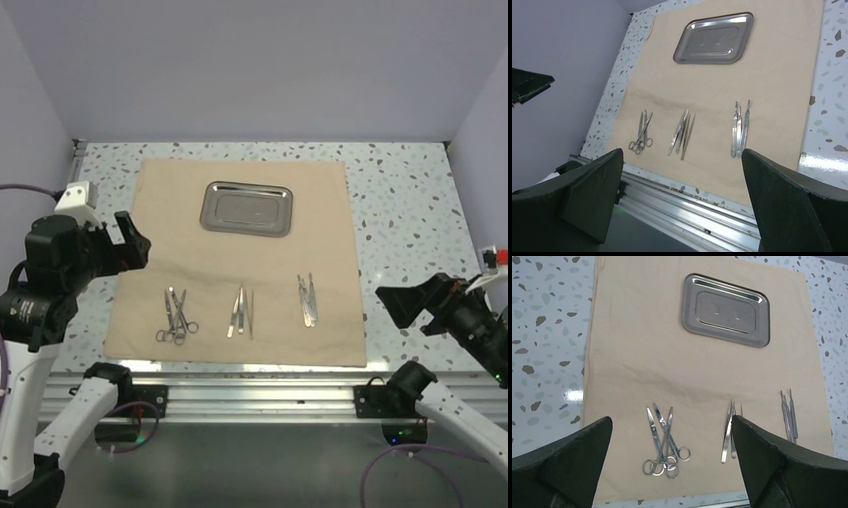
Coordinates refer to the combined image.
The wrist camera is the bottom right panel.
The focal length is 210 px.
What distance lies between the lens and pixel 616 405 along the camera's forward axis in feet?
1.336

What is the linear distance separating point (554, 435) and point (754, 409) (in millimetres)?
424

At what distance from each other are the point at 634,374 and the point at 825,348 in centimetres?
55.9

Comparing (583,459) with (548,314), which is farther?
(548,314)

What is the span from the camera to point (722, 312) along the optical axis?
1.714 ft

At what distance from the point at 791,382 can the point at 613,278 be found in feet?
1.668

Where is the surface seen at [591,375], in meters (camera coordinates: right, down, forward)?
(-0.184, -0.016, 0.405)

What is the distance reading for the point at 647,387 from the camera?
432mm

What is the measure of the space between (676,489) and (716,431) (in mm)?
146

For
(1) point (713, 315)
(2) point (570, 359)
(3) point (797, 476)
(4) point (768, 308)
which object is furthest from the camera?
(4) point (768, 308)

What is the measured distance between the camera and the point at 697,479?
1.385 feet

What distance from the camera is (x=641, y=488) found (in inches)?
15.34

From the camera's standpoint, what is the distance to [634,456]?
0.398 metres

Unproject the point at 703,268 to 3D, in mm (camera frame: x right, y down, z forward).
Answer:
(53, -304, 538)

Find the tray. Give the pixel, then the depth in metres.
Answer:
(726, 310), 0.526 metres

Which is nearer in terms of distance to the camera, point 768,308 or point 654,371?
point 654,371

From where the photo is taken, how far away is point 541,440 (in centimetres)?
36.3

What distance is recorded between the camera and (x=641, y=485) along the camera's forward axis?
391mm
